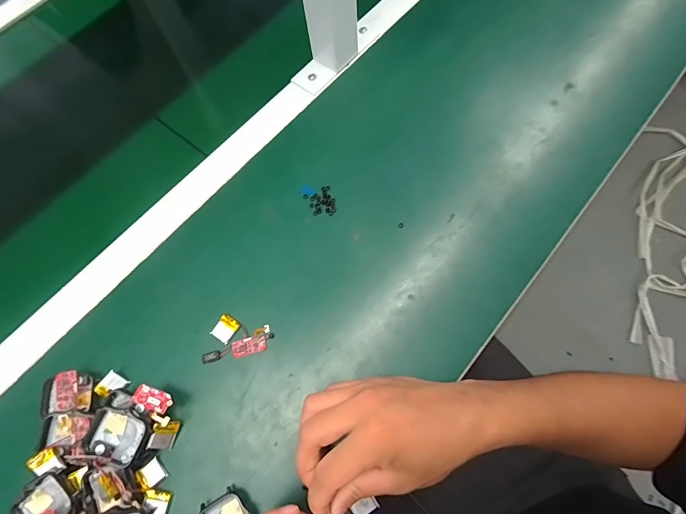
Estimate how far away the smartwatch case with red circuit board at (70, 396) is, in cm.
32.1
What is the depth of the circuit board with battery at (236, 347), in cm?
32.9
